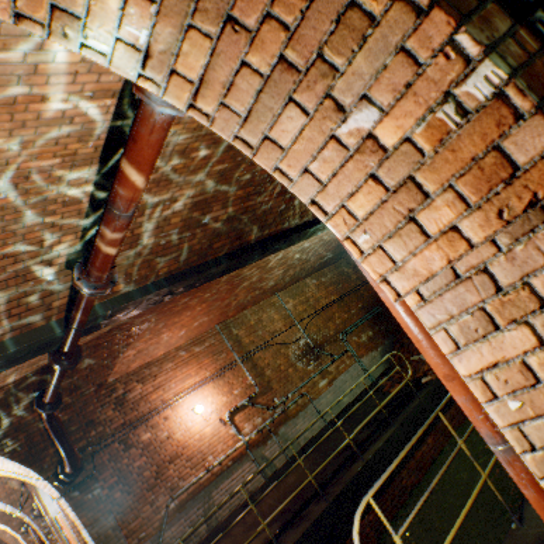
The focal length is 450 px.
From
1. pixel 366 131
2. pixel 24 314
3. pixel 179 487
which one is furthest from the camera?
pixel 179 487

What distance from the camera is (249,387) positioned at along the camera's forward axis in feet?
37.6

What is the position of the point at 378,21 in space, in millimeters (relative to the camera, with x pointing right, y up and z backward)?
(263, 607, -1068)

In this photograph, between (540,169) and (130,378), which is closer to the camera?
(540,169)

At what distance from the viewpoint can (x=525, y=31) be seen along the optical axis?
3.75ft

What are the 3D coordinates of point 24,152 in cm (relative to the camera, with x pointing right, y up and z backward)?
(-170, 84, -334)

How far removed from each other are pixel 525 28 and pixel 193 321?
10.1 m

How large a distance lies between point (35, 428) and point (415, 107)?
8961mm

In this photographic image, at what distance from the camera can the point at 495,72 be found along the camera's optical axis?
0.99 m

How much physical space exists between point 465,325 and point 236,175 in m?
4.53

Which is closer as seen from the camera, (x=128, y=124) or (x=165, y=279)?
(x=128, y=124)

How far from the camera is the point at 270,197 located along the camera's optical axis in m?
6.58

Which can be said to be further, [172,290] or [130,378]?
[130,378]

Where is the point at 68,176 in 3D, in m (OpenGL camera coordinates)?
(-1.62, 0.78, -3.83)

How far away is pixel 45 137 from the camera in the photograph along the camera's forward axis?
3312mm

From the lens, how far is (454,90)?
3.47ft

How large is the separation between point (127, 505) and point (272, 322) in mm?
5580

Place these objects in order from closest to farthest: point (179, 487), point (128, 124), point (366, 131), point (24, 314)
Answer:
point (366, 131), point (128, 124), point (24, 314), point (179, 487)

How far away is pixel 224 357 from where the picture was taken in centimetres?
1157

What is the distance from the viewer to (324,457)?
1076 cm

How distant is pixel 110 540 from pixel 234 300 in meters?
5.48

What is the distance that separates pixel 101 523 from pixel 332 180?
9276 mm

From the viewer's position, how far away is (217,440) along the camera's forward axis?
10458 mm
